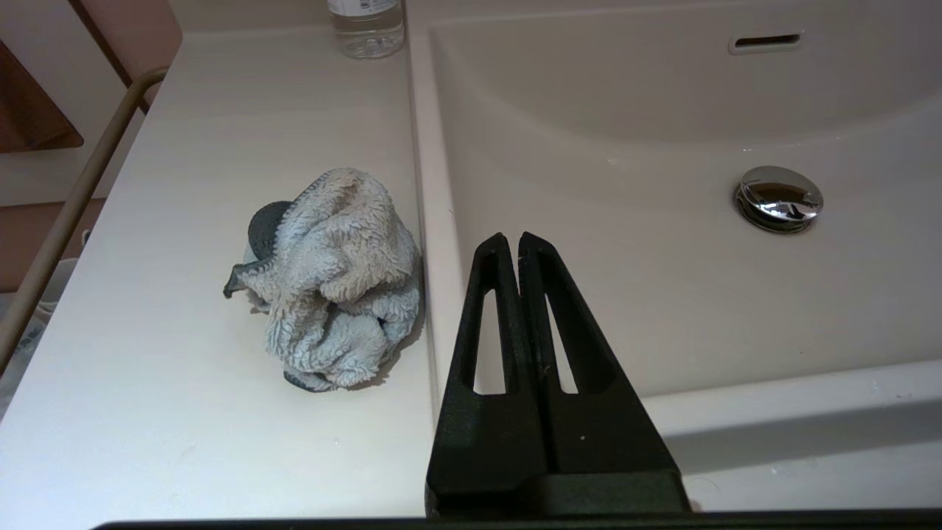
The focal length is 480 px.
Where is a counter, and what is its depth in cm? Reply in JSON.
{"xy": [183, 184], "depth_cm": 36.4}
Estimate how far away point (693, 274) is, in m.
0.33
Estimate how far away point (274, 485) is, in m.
0.22
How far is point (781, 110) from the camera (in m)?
0.42
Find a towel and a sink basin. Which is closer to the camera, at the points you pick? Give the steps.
Towel: at (335, 275), depth ≈ 20.9 cm
Sink basin: at (662, 295), depth ≈ 31.0 cm
Depths: 20.9 < 31.0
Closer: towel
